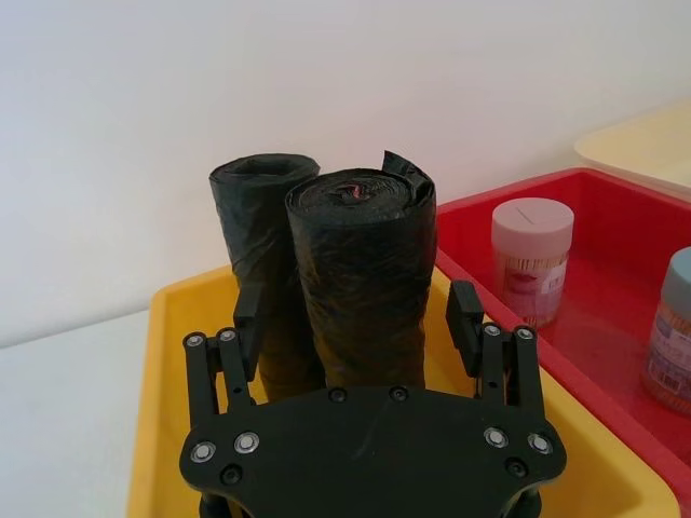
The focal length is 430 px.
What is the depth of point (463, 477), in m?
0.10
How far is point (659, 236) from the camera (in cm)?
30.5
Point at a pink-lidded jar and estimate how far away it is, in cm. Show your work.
Pixel: (531, 227)
Edges: (494, 258), (565, 265)
Size in pixels = √((565 − 494)² + (265 − 258)²) = 71 px
True size ≈ 4.6 cm
Depth = focal length × true size / size in pixels = 430 × 4.6 / 71 = 27.9 cm
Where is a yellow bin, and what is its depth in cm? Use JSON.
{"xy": [606, 480], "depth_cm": 14.9}
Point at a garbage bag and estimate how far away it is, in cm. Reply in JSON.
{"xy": [251, 186], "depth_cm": 17.5}
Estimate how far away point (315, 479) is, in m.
0.10
